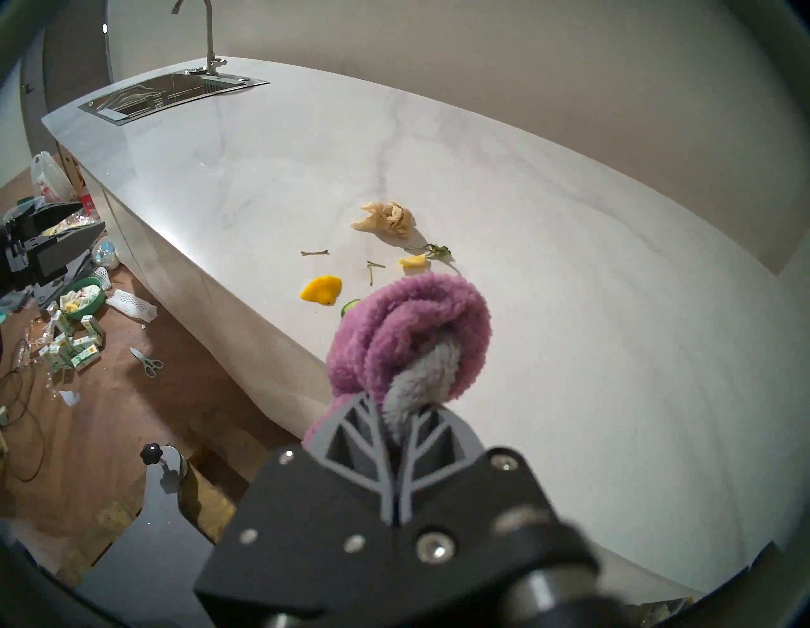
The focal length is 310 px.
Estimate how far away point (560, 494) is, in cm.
19.2
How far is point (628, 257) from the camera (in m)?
0.425
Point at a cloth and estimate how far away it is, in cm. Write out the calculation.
Position in the image: (423, 325)
Edge pixels: (350, 309), (416, 402)
Size in pixels = sqrt((416 - 350)**2 + (402 - 309)**2) = 114 px
Real size ~ 3.9 cm
Depth = focal length * real size / size in pixels = 310 * 3.9 / 114 = 10.6 cm
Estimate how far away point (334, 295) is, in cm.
28.4
